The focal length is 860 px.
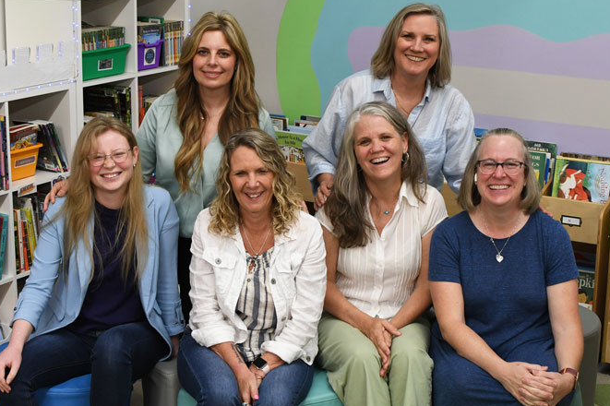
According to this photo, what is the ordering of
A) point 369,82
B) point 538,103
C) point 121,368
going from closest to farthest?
1. point 121,368
2. point 369,82
3. point 538,103

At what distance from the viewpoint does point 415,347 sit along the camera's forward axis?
2.48 meters

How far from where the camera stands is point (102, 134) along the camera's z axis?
260 centimetres

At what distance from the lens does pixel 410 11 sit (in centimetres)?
281

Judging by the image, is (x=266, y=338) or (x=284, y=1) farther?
(x=284, y=1)

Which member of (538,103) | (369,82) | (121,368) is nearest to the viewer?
(121,368)

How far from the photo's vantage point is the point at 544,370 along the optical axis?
2.37 meters

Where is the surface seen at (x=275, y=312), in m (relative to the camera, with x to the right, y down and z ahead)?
(-0.09, 0.32, 2.52)

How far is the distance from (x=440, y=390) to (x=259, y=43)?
2.58m

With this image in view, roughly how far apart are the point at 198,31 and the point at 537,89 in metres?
1.71

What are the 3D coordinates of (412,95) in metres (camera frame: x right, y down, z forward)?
(0.37, -0.37, 2.92)

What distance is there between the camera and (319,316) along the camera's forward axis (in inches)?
99.0

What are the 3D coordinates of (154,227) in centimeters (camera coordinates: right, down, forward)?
(-47, 8, 267)

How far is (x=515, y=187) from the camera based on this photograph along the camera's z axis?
2.45 metres

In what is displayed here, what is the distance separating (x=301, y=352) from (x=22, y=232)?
161 centimetres

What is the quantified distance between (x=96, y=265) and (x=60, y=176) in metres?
1.15

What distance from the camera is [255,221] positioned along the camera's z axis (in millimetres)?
2567

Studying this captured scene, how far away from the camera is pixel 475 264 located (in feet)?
8.18

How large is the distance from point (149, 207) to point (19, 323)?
519mm

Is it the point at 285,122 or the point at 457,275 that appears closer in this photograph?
the point at 457,275

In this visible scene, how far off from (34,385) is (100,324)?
0.27 metres

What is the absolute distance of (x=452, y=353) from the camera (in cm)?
248

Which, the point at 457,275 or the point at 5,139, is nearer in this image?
the point at 457,275
